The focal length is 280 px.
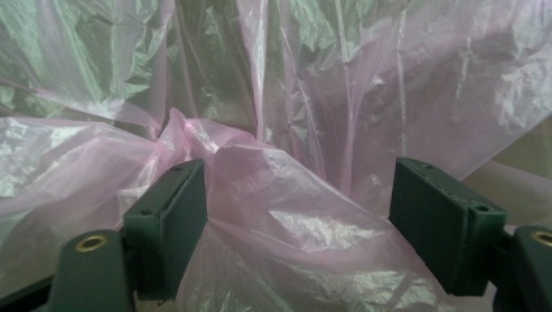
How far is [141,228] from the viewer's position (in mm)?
66
